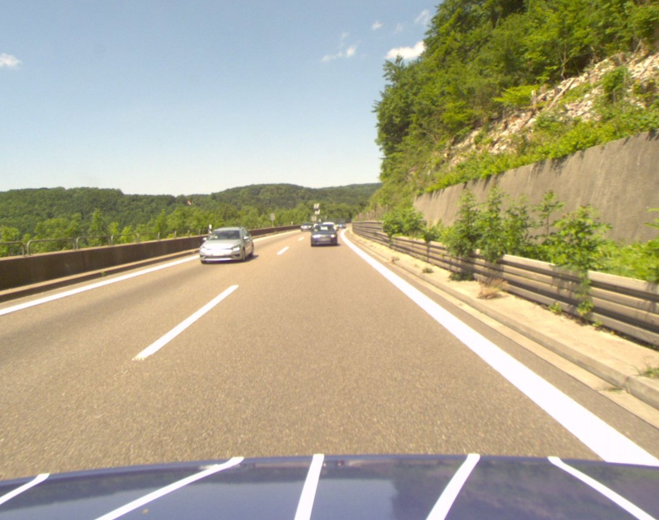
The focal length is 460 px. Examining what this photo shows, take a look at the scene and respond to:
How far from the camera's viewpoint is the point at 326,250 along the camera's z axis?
25788 millimetres

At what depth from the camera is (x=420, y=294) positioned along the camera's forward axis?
33.3 ft

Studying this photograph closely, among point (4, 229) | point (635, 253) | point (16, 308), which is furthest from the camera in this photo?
point (4, 229)

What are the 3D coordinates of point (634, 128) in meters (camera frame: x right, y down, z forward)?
(6.24, -2.70, 9.37)

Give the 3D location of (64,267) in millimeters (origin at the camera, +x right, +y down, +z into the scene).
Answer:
(-7835, 185, 13415)

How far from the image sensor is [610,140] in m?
9.63

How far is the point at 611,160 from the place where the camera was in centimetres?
868

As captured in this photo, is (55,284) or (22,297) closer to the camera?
(22,297)

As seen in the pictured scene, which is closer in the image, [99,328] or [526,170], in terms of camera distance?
[99,328]

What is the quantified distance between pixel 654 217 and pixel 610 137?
3466mm

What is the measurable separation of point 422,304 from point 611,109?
26.4ft

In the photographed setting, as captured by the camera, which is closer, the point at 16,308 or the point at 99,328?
the point at 99,328

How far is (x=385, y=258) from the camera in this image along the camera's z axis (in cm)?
1881

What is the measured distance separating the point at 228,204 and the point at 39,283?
6792 cm

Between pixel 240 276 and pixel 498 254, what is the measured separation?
27.9 feet

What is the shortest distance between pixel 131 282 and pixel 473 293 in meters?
9.95

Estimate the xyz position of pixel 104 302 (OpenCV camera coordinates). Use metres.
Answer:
(-5.15, 0.95, 10.47)

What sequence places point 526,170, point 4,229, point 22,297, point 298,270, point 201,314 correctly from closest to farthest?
point 201,314, point 22,297, point 526,170, point 298,270, point 4,229

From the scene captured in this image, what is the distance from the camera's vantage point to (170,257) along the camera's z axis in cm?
2128

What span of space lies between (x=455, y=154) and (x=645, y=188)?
90.5 feet

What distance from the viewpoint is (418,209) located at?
83.5 feet

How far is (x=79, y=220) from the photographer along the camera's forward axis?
30.9 meters

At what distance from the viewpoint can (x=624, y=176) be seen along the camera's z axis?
8141mm
